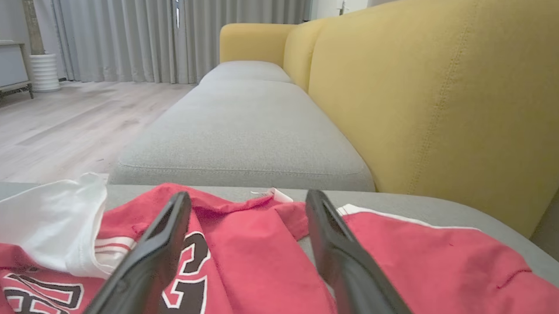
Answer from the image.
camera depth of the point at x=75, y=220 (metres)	0.224
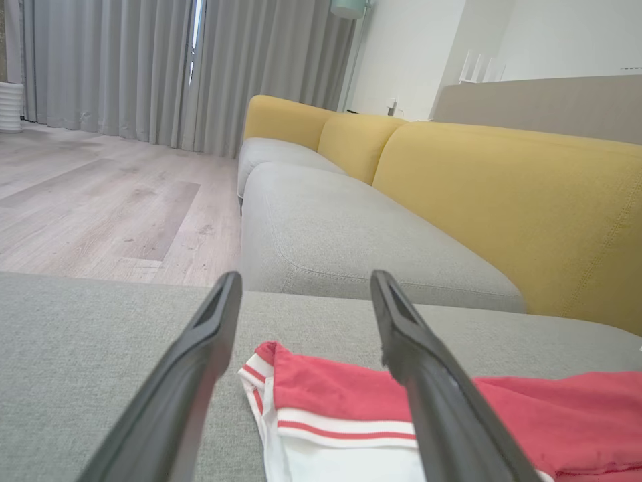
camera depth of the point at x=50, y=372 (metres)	0.195
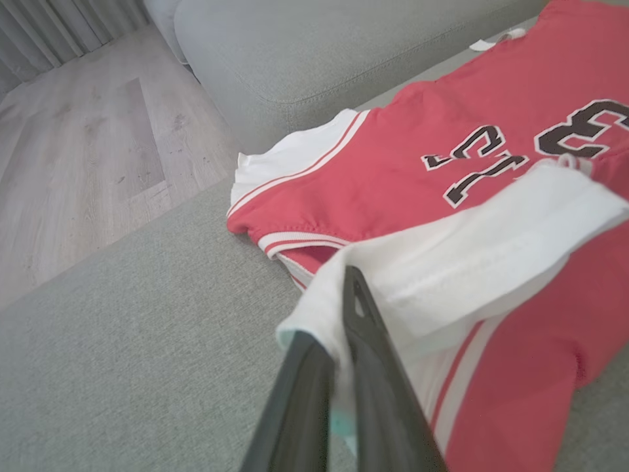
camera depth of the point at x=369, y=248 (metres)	0.114
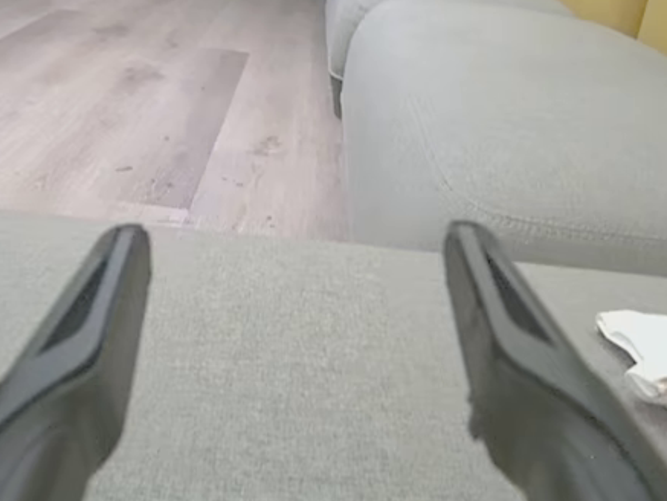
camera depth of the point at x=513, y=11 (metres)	1.434
